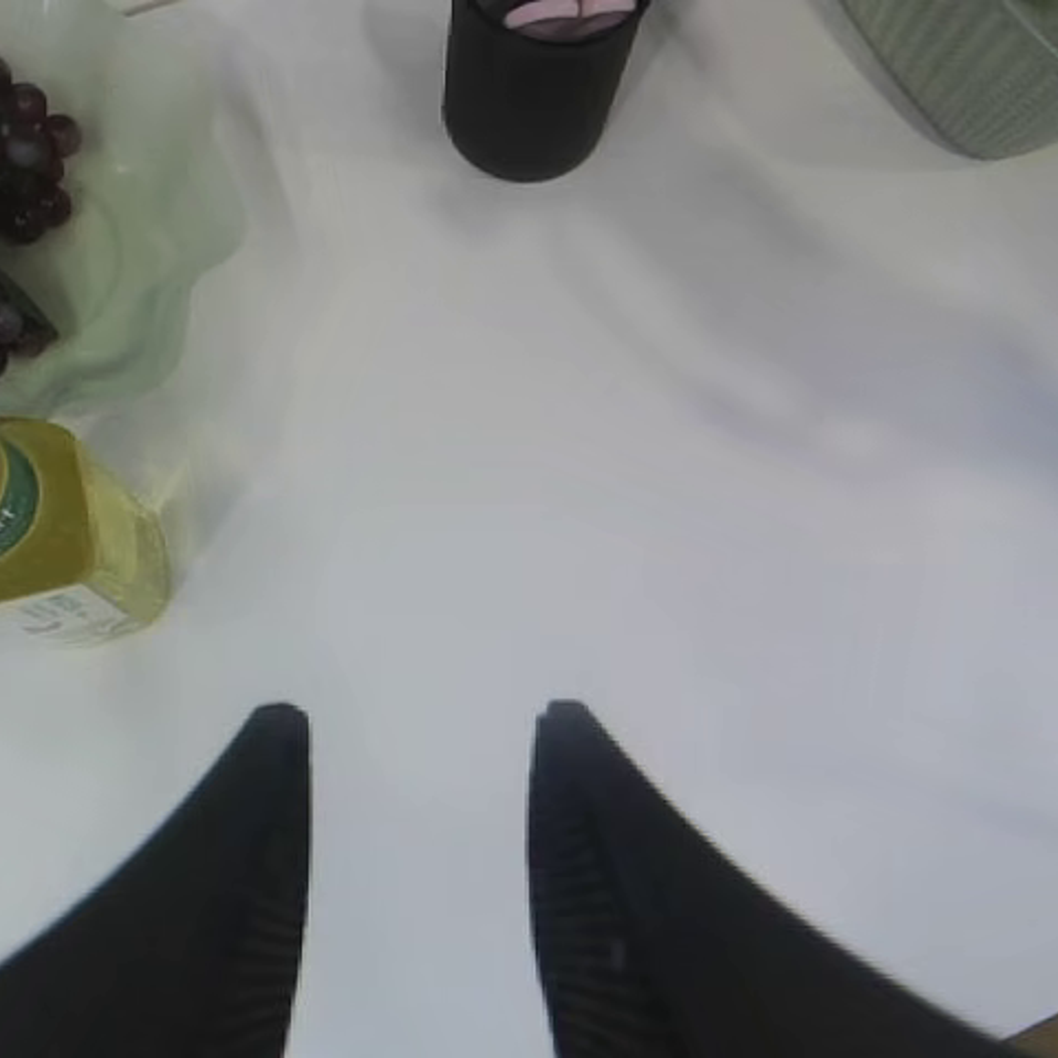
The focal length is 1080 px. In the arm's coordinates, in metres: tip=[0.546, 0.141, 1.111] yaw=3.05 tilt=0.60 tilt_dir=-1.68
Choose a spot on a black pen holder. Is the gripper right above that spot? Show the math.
Black pen holder: at (527, 100)
Where the gripper would land: (393, 760)
Offset right in the image ≈ 0.051 m
Offset up in the image ≈ 0.269 m
Image right, in the arm's axes = (cos(yaw), sin(yaw)) = (cos(3.05), sin(3.05)) = (-0.996, 0.091)
Image up, in the arm's axes = (-sin(yaw), cos(yaw)) = (-0.091, -0.996)
Move = offset right · image right + offset up · image up = 0.051 · (-0.996, 0.091) + 0.269 · (-0.091, -0.996) = (-0.075, -0.263) m
New position = tip + move = (0.546, 0.141) + (-0.075, -0.263) = (0.471, -0.122) m
Distance to move = √((-0.075)² + (-0.263)²) = 0.273 m
Lined up (within 0.02 m)? 0.273 ≥ 0.02, so no
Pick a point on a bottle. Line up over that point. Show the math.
Bottle: at (9, 527)
Where the gripper would land: (393, 760)
Offset right in the image ≈ -0.115 m
Offset up in the image ≈ 0.066 m
Image right, in the arm's axes = (cos(yaw), sin(yaw)) = (cos(3.05), sin(3.05)) = (-0.996, 0.091)
Image up, in the arm's axes = (-sin(yaw), cos(yaw)) = (-0.091, -0.996)
Move = offset right · image right + offset up · image up = -0.115 · (-0.996, 0.091) + 0.066 · (-0.091, -0.996) = (0.109, -0.076) m
New position = tip + move = (0.546, 0.141) + (0.109, -0.076) = (0.655, 0.065) m
Distance to move = √(0.109² + (-0.076)²) = 0.133 m
Lined up before the move (within 0.02 m)? 0.133 ≥ 0.02, so no
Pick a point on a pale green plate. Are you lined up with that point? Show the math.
Pale green plate: at (113, 276)
Where the gripper would land: (393, 760)
Offset right in the image ≈ -0.134 m
Offset up in the image ≈ 0.217 m
Image right, in the arm's axes = (cos(yaw), sin(yaw)) = (cos(3.05), sin(3.05)) = (-0.996, 0.091)
Image up, in the arm's axes = (-sin(yaw), cos(yaw)) = (-0.091, -0.996)
Move = offset right · image right + offset up · image up = -0.134 · (-0.996, 0.091) + 0.217 · (-0.091, -0.996) = (0.114, -0.228) m
New position = tip + move = (0.546, 0.141) + (0.114, -0.228) = (0.660, -0.087) m
Distance to move = √(0.114² + (-0.228)²) = 0.255 m
Lined up (within 0.02 m)? 0.255 ≥ 0.02, so no
